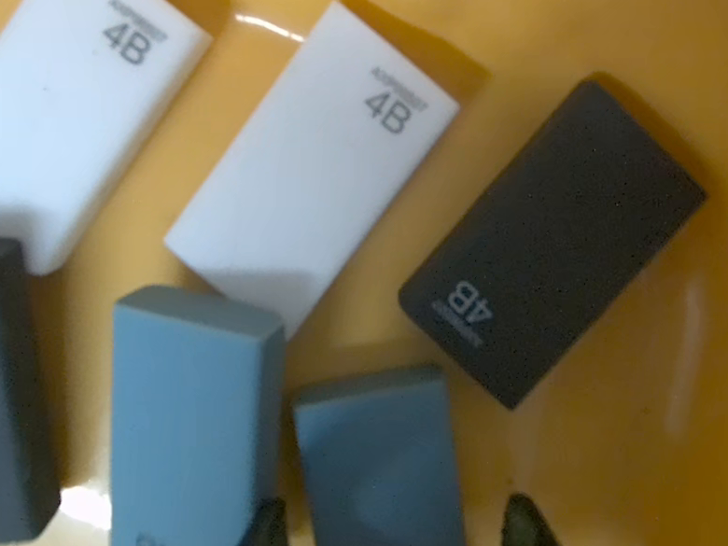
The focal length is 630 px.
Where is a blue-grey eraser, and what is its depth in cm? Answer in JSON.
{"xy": [388, 511], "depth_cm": 9.7}
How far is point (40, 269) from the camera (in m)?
0.099
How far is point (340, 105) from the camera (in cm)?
9.4
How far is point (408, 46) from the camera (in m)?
0.099
